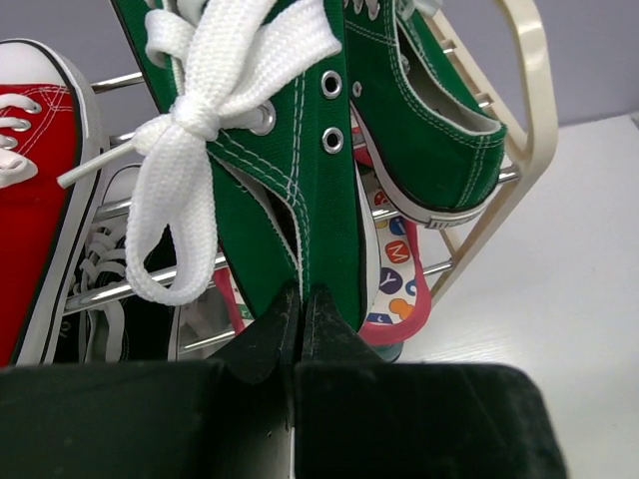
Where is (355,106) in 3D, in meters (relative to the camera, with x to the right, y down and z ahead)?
(0.021, -0.085, 0.240)

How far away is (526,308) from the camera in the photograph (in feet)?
1.85

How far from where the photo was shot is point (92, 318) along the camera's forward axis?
309 mm

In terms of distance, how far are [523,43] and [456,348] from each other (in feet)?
1.40

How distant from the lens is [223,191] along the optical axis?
0.403 feet

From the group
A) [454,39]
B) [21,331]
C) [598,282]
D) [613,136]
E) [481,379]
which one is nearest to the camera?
[481,379]

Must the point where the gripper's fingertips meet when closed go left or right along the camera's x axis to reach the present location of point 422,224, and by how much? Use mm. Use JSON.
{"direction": "right", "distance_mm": 63}

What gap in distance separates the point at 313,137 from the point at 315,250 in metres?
0.04

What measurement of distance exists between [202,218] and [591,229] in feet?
2.25

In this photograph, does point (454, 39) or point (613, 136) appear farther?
point (613, 136)

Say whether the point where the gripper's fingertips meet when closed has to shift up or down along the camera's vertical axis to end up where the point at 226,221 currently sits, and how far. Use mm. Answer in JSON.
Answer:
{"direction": "up", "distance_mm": 24}

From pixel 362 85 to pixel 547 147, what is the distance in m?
0.12

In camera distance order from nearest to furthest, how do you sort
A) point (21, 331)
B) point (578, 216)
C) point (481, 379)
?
point (481, 379), point (21, 331), point (578, 216)

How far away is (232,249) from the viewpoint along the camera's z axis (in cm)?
13.3

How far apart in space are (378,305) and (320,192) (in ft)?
0.75

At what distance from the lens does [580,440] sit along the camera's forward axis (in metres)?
0.49

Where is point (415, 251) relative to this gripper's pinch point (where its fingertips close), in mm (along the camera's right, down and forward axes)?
(91, -10, 207)

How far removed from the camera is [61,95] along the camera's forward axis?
0.24 m

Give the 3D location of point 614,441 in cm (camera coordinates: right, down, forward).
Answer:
(37.0, 24.9, 49.1)

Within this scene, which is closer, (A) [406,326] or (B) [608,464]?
(A) [406,326]

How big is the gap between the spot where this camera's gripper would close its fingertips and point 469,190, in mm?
102

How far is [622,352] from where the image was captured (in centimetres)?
53.4

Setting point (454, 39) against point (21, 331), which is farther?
point (454, 39)

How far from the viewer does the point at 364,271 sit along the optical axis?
0.15 m

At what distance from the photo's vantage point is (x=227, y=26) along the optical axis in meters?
0.09

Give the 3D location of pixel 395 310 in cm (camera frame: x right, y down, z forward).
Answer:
(6.3, 5.6, 33.5)

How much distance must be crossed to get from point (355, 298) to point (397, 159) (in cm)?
9.8
